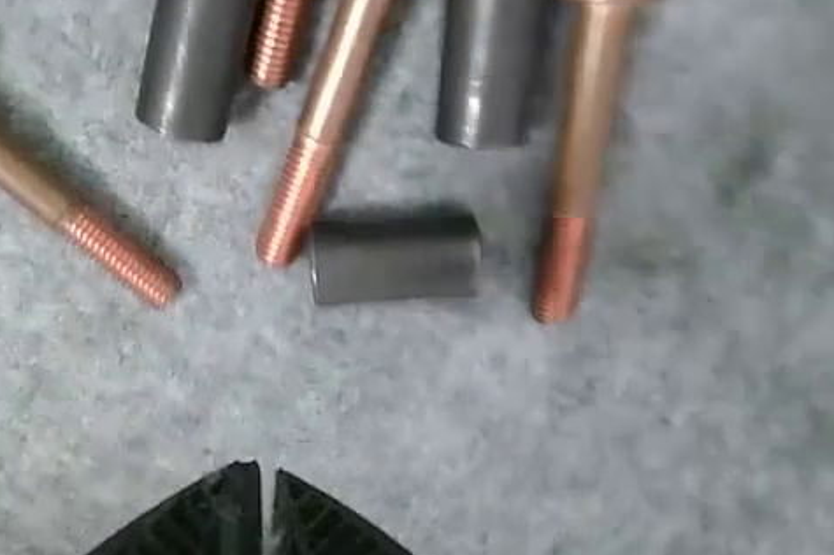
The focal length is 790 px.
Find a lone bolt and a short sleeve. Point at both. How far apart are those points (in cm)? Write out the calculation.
Lone bolt: pixel (4, 155), depth ≈ 15.9 cm
Short sleeve: pixel (397, 257), depth ≈ 16.2 cm
Difference across the image ≈ 8.2 cm
Depth difference = 16.2 - 15.9 = 0.3 cm
Total distance = sqrt(difference across the image^2 + depth difference^2) = sqrt(8.2^2 + 0.3^2) = 8.2 cm
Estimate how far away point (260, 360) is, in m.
0.190
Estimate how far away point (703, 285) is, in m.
0.176
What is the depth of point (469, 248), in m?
0.160
